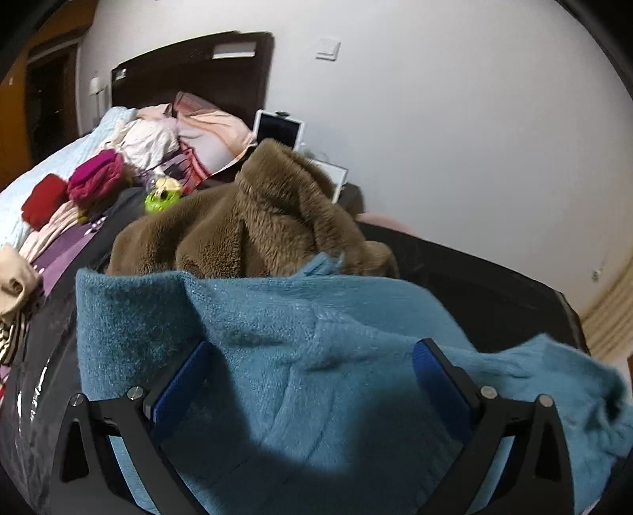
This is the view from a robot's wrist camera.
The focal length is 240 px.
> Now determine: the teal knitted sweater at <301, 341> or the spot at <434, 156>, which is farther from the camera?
the spot at <434, 156>
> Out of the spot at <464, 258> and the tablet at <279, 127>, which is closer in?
the spot at <464, 258>
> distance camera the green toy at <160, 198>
370 millimeters
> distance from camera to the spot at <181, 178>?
861 millimeters
